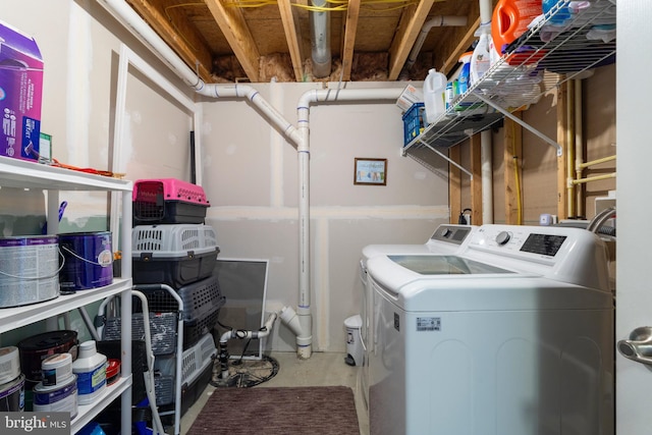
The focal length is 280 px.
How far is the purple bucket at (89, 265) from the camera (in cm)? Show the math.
Endpoints: (85, 231), (85, 290)
Actual size ≈ 20.5 cm
Size in the image = 290 - 231 = 59 px
Distance from the camera = focal length · actual size / size in the image = 280 · 20.5 / 59 = 97.3 cm
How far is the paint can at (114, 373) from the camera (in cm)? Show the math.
Endpoints: (111, 358), (110, 384)
Actual size ≈ 10.7 cm
Size in the image = √((111 - 110)² + (384 - 358)²) = 26 px
Distance from the camera = focal length · actual size / size in the image = 280 · 10.7 / 26 = 115.2 cm
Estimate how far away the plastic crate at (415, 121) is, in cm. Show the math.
Endpoints: (423, 102), (404, 146)
Actual size ≈ 36.7 cm
Size in the image = √((423 - 404)² + (146 - 102)²) = 48 px
Distance from the camera = focal length · actual size / size in the image = 280 · 36.7 / 48 = 214.1 cm
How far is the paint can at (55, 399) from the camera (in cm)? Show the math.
Endpoints: (72, 373), (72, 420)
Actual size ≈ 14.5 cm
Size in the image = 420 - 373 = 47 px
Distance from the camera = focal length · actual size / size in the image = 280 · 14.5 / 47 = 86.4 cm
